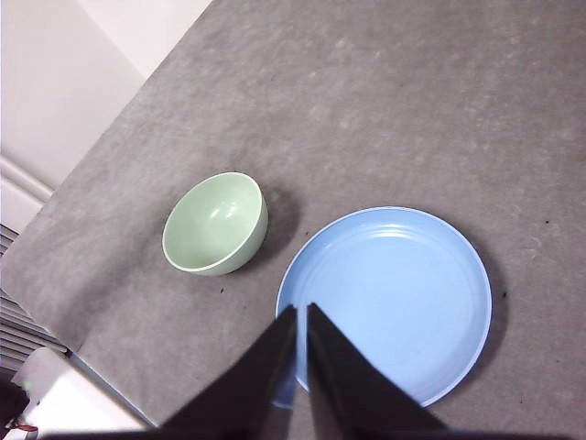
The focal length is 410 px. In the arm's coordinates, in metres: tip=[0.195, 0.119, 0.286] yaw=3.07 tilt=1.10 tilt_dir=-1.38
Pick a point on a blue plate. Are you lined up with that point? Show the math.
Blue plate: at (397, 279)
Spot straight below the gripper: below the image
Error right in the image ~ -0.021 m
Error up in the image ~ 0.153 m
Image right, in the arm's axes = (cos(yaw), sin(yaw)) = (cos(3.07), sin(3.07)) = (-0.997, 0.072)
Image up, in the arm's axes = (-sin(yaw), cos(yaw)) = (-0.072, -0.997)
Move = error right * image right + error up * image up = -0.021 * (-0.997, 0.072) + 0.153 * (-0.072, -0.997) = (0.010, -0.154) m
New position = tip + move = (0.195, 0.119) + (0.010, -0.154) = (0.205, -0.035) m
Distance to move = sqrt(0.010**2 + (-0.154)**2) = 0.154 m
Lined up (within 0.02 m)? 0.154 >= 0.02, so no
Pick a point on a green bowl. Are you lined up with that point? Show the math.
Green bowl: at (214, 231)
Spot straight below the gripper: below the image
Error right in the image ~ -0.244 m
Error up in the image ~ 0.269 m
Image right, in the arm's axes = (cos(yaw), sin(yaw)) = (cos(3.07), sin(3.07)) = (-0.997, 0.072)
Image up, in the arm's axes = (-sin(yaw), cos(yaw)) = (-0.072, -0.997)
Move = error right * image right + error up * image up = -0.244 * (-0.997, 0.072) + 0.269 * (-0.072, -0.997) = (0.224, -0.286) m
New position = tip + move = (0.195, 0.119) + (0.224, -0.286) = (0.419, -0.167) m
Distance to move = sqrt(0.224**2 + (-0.286)**2) = 0.363 m
Lined up (within 0.02 m)? 0.363 >= 0.02, so no
